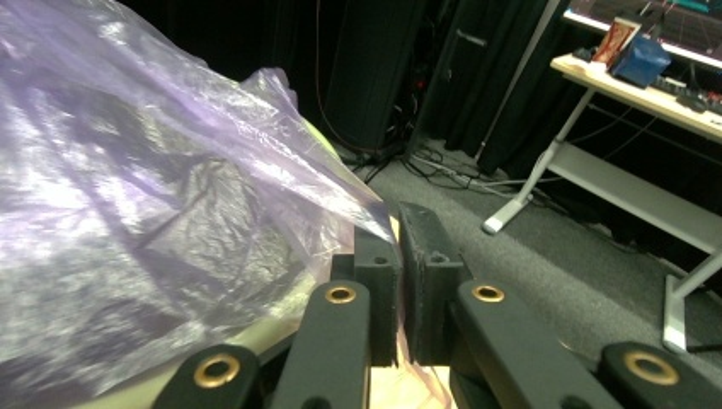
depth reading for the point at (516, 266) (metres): 1.50
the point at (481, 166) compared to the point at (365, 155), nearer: point at (365, 155)
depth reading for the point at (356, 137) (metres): 1.68
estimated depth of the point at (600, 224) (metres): 1.86
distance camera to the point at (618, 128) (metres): 1.63
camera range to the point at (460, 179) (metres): 1.93
